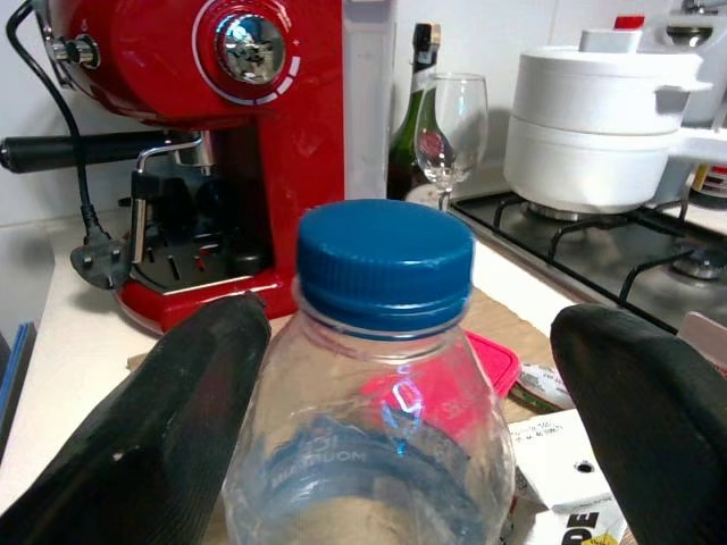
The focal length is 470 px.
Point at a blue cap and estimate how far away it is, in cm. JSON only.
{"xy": [384, 266], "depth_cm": 7.1}
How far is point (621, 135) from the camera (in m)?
0.493
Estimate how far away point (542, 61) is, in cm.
50.5
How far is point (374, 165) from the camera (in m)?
0.415
